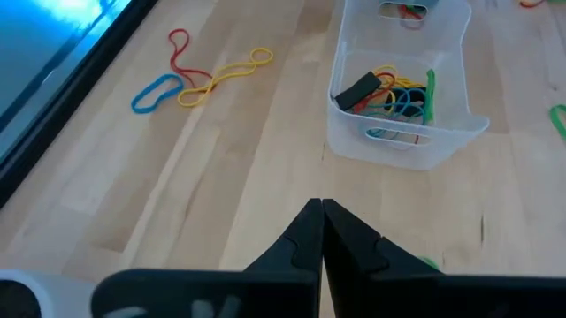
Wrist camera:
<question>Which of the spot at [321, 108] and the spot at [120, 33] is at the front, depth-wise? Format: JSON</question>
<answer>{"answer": "spot at [321, 108]"}</answer>
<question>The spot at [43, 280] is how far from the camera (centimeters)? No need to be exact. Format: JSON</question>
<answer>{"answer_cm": 20}</answer>
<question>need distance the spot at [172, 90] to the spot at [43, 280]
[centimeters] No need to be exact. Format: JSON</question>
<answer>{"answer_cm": 25}</answer>
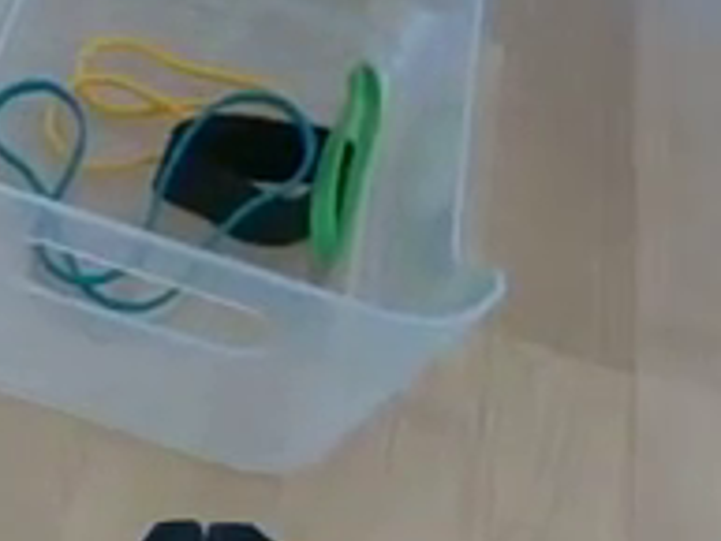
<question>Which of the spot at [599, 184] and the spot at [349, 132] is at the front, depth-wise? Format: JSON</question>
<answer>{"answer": "spot at [349, 132]"}</answer>
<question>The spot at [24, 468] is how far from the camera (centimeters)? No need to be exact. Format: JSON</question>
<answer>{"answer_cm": 28}</answer>
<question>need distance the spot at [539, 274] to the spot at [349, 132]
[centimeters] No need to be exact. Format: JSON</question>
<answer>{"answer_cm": 7}</answer>
